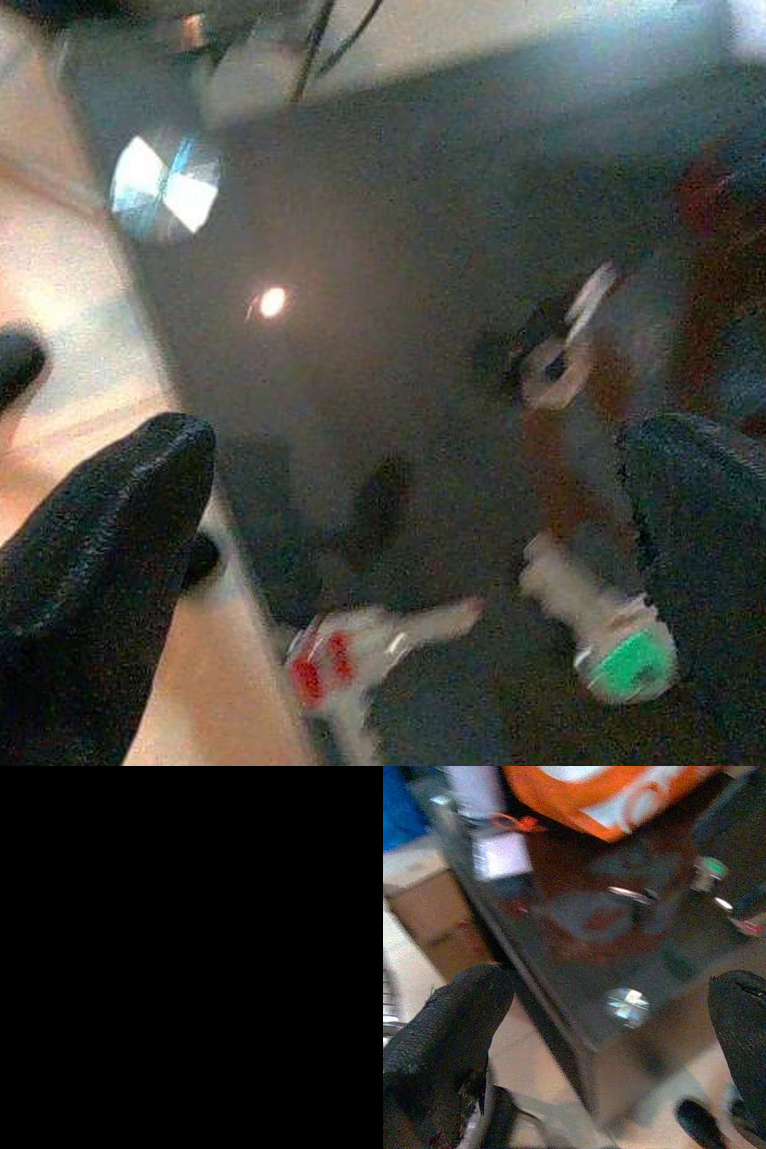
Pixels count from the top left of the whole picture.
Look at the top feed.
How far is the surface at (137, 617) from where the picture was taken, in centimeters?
8 cm.
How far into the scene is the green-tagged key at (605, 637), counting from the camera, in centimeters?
18 cm.
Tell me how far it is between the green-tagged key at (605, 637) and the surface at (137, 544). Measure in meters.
0.15 m.
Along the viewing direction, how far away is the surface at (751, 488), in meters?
0.07 m.
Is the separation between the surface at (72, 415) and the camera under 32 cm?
No.
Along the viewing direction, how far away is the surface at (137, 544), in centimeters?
7 cm.
